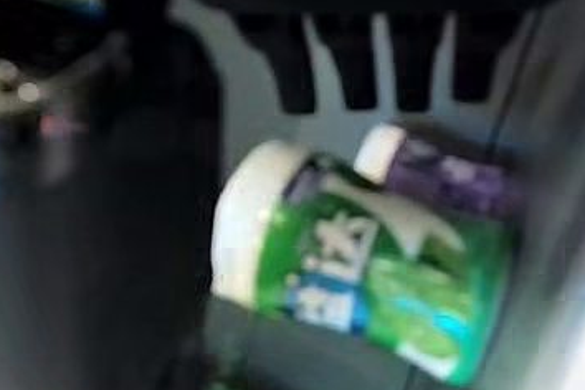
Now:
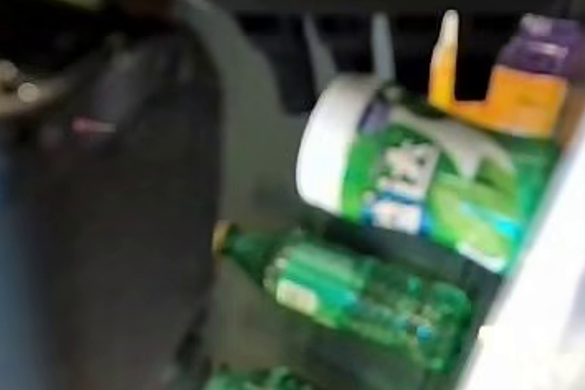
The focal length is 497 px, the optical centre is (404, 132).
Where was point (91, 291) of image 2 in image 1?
on the gripper
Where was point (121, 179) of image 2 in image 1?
on the gripper
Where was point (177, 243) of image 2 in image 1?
on the gripper
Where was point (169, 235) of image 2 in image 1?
on the gripper
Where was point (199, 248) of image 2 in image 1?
on the gripper
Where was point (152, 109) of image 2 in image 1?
on the gripper
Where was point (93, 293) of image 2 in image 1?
on the gripper
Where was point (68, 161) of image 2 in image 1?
on the gripper
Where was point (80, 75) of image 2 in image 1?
on the gripper
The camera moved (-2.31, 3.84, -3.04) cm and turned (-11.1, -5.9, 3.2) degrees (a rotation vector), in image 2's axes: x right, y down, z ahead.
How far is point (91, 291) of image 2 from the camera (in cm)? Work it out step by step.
In image 1: it moves with the camera, so can't triangulate
Depth by eye ≈ 6.4 cm
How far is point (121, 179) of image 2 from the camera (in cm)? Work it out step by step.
In image 1: it moves with the camera, so can't triangulate
Depth by eye ≈ 6.3 cm
